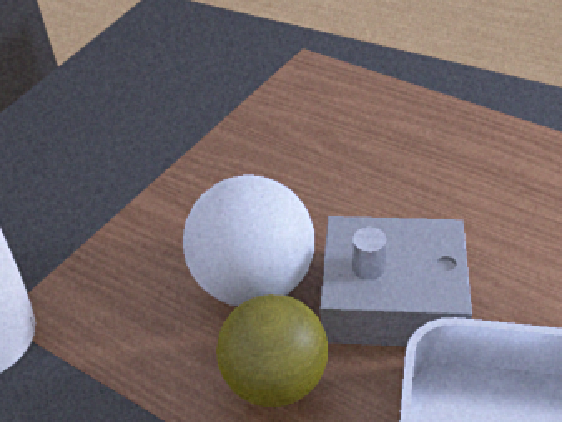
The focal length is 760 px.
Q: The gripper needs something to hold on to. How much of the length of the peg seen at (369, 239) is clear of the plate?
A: 2.3 centimetres
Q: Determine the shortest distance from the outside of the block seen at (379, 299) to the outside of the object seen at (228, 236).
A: 0.6 centimetres
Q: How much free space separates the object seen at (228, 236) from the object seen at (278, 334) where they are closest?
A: 0.5 centimetres
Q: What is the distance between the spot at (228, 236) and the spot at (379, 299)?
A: 8.7 centimetres
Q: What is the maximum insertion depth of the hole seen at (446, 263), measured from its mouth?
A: 0.3 centimetres
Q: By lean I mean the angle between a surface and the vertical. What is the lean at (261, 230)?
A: 53°
